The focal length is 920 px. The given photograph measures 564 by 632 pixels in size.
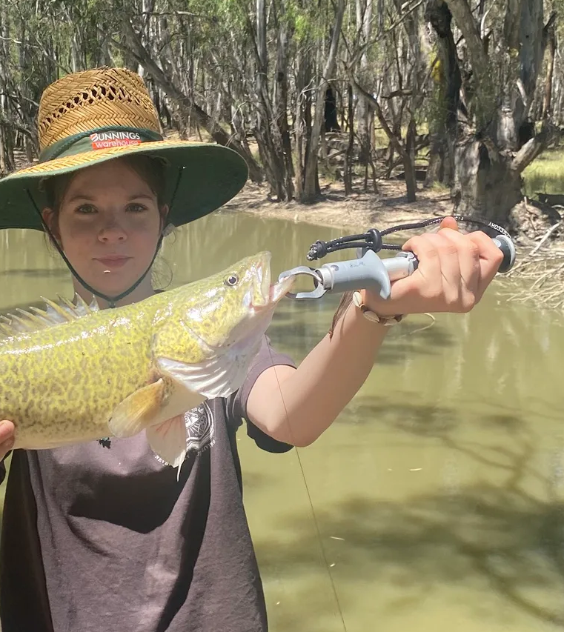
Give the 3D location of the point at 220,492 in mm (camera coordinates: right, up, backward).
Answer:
(-141, -404, -2075)

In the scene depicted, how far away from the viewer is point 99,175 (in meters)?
2.26

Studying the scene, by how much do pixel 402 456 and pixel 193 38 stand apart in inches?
843

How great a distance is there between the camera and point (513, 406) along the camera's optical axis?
945 cm

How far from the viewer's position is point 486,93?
56.2 ft

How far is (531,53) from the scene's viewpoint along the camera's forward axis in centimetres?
1832

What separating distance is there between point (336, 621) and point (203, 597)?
3.88 m

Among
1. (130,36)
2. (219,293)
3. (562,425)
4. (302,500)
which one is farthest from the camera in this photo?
(130,36)

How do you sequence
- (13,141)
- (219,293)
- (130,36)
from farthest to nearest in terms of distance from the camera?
(13,141) > (130,36) > (219,293)

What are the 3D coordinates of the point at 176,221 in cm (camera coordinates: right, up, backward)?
(-31, 28, -270)

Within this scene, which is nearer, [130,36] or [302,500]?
[302,500]

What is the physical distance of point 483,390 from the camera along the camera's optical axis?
993cm

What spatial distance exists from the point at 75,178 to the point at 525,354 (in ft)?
31.7

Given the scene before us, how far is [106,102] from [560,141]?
3994cm

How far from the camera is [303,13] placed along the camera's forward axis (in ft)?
63.9

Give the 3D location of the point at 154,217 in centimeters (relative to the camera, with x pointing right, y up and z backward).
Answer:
(-33, 25, -238)

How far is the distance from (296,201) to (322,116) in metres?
2.42

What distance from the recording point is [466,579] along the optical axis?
6139 mm

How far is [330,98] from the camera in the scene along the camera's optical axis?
30298 mm

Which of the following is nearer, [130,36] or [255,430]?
[255,430]

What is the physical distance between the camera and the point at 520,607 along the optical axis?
577 cm

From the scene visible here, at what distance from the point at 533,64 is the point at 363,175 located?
10091mm

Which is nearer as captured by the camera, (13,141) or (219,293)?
(219,293)
